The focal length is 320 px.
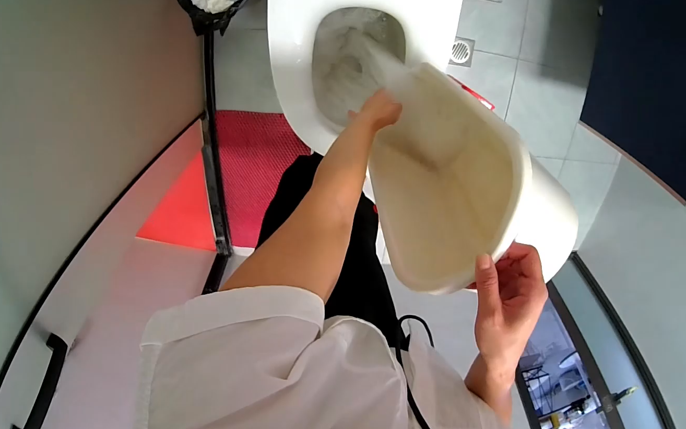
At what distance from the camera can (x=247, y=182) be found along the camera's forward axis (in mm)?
1283

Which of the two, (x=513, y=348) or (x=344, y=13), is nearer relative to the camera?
(x=513, y=348)

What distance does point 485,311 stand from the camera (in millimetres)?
253

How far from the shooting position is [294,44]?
0.603m

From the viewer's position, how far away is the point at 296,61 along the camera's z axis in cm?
63.0

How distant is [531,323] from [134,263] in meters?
0.841

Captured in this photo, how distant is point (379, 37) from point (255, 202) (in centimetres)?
89.1

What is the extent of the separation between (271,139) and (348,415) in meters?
1.106

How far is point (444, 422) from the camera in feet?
0.829

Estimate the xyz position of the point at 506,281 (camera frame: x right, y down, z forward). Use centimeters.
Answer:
(16.0, 7.1, 28.6)

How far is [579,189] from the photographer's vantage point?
1.325 meters

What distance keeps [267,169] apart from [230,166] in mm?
153

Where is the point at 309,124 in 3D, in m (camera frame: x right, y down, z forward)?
(-0.077, -0.200, 0.704)

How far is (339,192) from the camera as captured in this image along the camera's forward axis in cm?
34.3

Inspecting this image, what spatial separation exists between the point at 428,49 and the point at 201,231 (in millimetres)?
1159

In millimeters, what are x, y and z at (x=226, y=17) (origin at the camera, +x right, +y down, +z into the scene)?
(-299, -475, 651)

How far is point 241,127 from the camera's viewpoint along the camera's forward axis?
3.720 feet

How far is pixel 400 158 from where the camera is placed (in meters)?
0.612

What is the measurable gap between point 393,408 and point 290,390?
87mm
